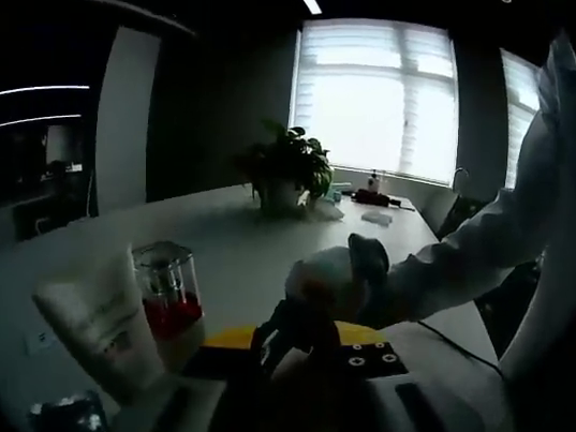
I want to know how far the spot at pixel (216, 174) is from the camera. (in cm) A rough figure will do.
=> 273
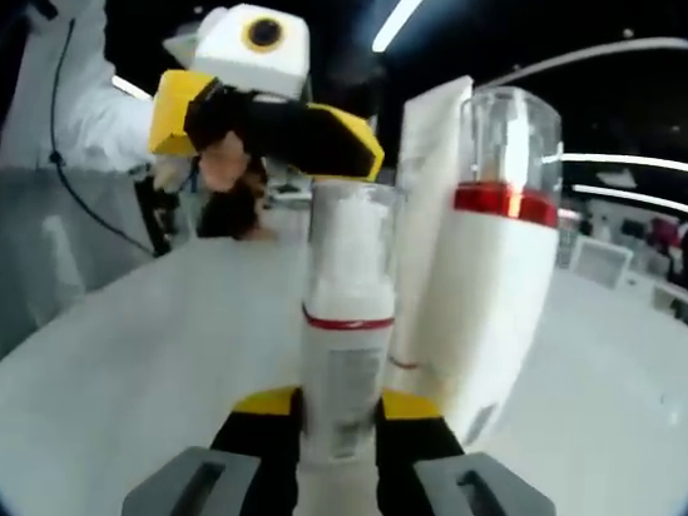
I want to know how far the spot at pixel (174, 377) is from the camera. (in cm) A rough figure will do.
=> 14
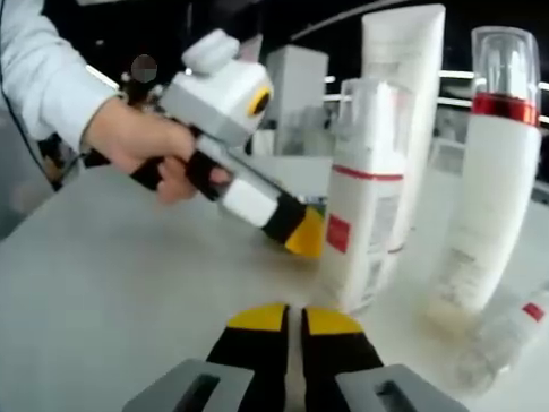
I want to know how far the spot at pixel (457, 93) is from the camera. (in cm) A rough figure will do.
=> 301
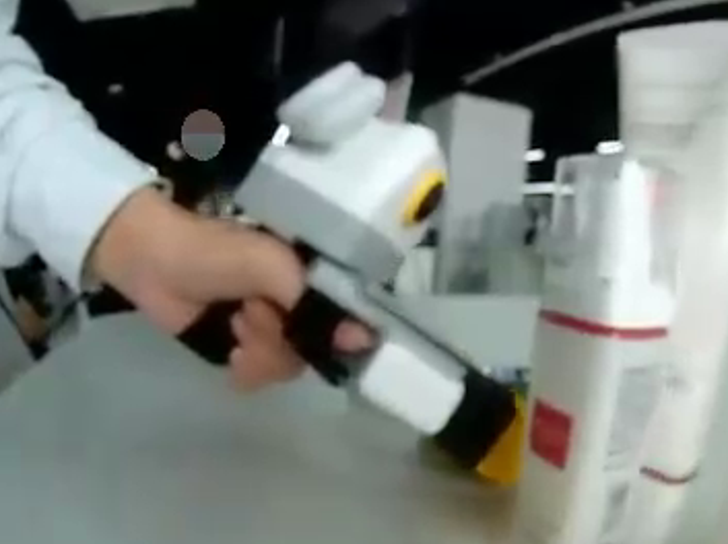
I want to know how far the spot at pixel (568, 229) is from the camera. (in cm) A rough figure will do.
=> 10
